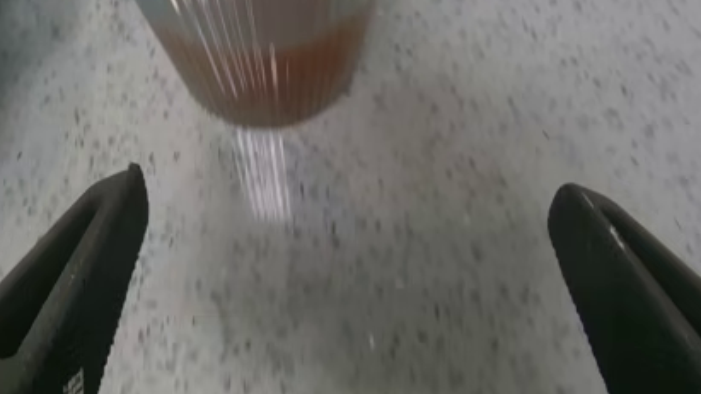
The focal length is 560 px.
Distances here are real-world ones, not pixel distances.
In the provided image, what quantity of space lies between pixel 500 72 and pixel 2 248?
7.84 inches

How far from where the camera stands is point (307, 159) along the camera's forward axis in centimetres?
20.8

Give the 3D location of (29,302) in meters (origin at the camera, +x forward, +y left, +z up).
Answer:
(0.082, 0.050, -0.017)

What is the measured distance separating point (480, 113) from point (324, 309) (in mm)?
96

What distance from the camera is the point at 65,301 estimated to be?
0.265 ft

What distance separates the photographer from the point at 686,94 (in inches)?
9.01

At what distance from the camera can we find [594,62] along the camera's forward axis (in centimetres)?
23.0

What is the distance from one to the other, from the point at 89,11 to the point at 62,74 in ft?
0.10

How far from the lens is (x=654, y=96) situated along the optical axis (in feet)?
0.75

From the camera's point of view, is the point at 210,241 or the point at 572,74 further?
the point at 572,74

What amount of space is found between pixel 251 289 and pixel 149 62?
9.9 cm

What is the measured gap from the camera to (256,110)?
189 millimetres

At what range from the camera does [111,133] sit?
204mm

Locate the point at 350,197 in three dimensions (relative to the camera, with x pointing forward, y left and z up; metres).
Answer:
(0.205, 0.001, 0.000)

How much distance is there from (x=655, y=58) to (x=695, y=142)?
0.04m

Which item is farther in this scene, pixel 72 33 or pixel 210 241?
pixel 72 33

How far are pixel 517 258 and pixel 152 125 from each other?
0.471 ft

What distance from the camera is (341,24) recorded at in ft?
0.50

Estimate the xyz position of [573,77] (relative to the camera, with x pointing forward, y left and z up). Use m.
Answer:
(0.227, -0.087, 0.046)

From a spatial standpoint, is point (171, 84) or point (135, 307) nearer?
point (135, 307)

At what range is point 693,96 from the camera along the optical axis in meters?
0.23
